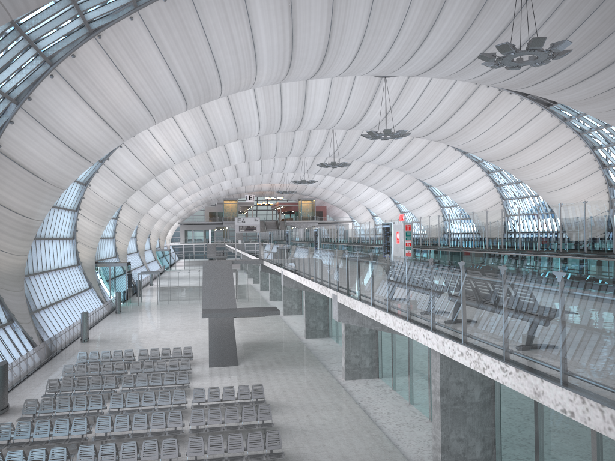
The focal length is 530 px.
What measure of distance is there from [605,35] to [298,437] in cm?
2733

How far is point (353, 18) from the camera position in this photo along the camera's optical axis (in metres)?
27.1

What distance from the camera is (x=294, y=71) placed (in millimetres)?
31316

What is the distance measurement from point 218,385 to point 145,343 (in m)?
11.1

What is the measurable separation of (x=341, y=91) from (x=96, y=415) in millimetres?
33419

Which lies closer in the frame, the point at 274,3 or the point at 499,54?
the point at 274,3

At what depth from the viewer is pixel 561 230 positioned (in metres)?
14.4

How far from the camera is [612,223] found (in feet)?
41.4

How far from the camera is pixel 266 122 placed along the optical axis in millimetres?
46845

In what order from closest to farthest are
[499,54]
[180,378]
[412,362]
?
[412,362], [180,378], [499,54]

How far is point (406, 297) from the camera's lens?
344 inches

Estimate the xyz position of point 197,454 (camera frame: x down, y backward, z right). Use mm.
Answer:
(6107, -14499, -3000)

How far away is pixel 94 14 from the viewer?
70.7ft

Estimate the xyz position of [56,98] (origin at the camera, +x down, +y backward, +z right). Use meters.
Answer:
(-6.04, -24.30, -11.44)

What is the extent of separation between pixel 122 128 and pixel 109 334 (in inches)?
577

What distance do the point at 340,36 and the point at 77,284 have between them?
28607 millimetres

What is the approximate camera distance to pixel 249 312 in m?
24.7

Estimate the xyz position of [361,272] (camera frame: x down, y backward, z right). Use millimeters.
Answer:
(883, -11266, 1150)

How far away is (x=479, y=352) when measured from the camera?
641 cm

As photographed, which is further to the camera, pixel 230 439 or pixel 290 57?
pixel 290 57

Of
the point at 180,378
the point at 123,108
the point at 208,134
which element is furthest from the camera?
the point at 208,134

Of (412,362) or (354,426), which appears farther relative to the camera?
(412,362)

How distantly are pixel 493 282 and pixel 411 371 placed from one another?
15.1 m
